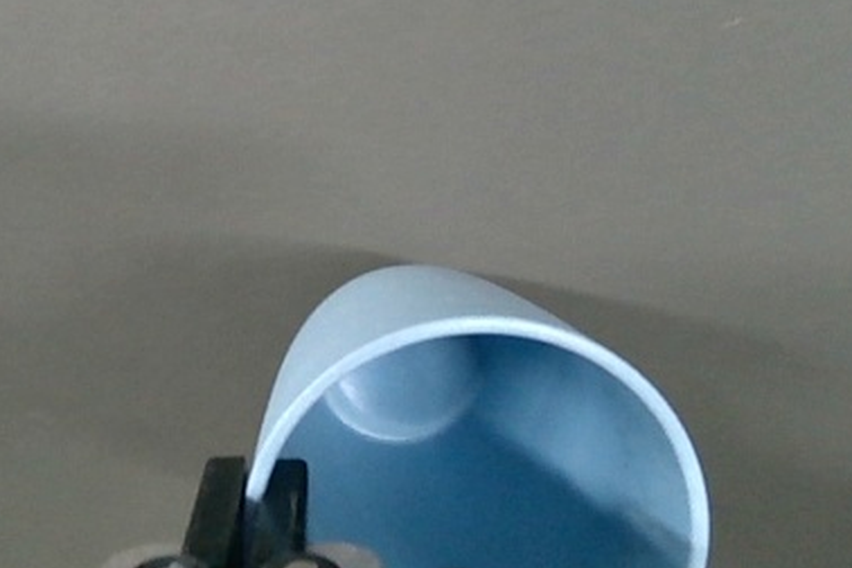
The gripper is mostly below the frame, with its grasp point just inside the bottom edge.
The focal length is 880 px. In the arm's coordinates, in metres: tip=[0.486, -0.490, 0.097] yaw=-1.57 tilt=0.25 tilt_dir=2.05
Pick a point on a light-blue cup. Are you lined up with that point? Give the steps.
Light-blue cup: at (499, 445)
Going straight down, the gripper lands at: (346, 370)
Gap right in the image ≈ 0.044 m
Gap up in the image ≈ -0.010 m
Image right, in the arm's axes = (cos(yaw), sin(yaw)) = (cos(-1.57), sin(-1.57)) = (0.001, -1.000)
Image up, in the arm's axes = (-sin(yaw), cos(yaw)) = (1.000, 0.001)
Move = gap right × image right + gap up × image up = 0.044 × (0.001, -1.000) + (-0.010) × (1.000, 0.001) = (-0.010, -0.044) m
New position = tip + move = (0.486, -0.490) + (-0.010, -0.044) = (0.476, -0.534) m
Length of the move = √((-0.010)² + (-0.044)²) = 0.045 m
Lined up (within 0.02 m)? 0.045 ≥ 0.02, so no
